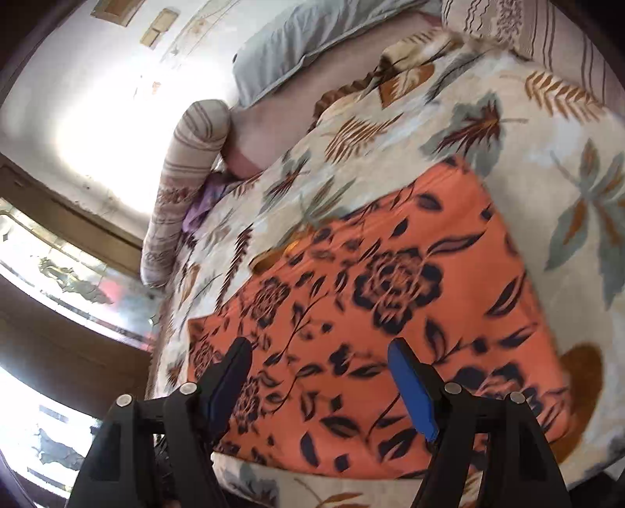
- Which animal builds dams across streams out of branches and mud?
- Beavers build dams out of branches and mud.
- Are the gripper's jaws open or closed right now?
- The gripper is open.
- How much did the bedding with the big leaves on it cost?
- I can't tell from a photo.
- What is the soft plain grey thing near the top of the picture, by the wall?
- It looks like a pillow.
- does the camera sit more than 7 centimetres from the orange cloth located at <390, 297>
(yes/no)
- yes
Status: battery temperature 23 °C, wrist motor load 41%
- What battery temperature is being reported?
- 23 °C.
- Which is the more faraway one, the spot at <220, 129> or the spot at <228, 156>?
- the spot at <228, 156>
